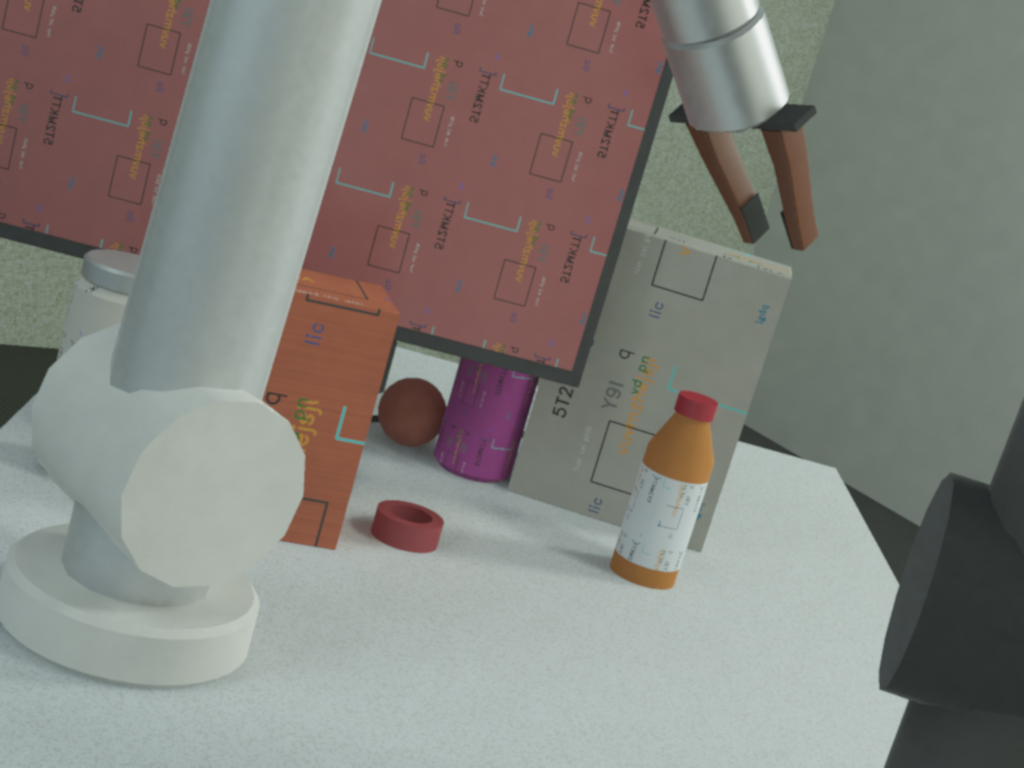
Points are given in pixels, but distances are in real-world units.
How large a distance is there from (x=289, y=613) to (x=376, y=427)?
1.383ft

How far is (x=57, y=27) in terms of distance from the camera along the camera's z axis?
126.4cm

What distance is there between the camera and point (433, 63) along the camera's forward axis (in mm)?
1284

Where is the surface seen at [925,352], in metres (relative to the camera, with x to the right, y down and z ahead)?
(1.069, -0.081, 4.596)

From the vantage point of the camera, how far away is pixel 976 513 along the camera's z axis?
81.0cm

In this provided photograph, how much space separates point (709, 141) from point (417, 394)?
1.236 ft

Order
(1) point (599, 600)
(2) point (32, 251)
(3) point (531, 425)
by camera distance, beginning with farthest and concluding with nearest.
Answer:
1. (2) point (32, 251)
2. (3) point (531, 425)
3. (1) point (599, 600)

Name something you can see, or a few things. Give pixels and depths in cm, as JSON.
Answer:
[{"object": "ball", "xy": [411, 411], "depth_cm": 143.3}, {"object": "bottle", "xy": [667, 495], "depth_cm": 128.4}]

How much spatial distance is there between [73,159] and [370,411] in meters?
0.31

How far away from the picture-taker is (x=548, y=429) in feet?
4.62

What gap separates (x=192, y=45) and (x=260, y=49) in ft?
1.35

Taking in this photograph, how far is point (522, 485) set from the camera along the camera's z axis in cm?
142.3

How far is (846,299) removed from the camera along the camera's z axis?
4818 mm

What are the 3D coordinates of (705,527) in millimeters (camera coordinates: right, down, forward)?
(153, 114, 1408)

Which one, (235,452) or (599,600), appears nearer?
(235,452)

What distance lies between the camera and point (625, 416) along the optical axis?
4.586 ft

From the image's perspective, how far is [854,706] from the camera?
1.19 metres

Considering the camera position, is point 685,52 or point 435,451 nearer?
point 685,52
